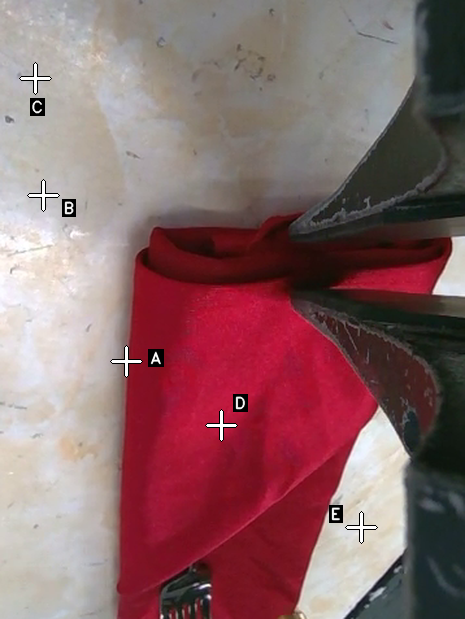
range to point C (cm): 12
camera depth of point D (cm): 19
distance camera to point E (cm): 29
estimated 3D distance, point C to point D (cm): 12
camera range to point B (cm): 13
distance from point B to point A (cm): 6
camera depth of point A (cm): 17
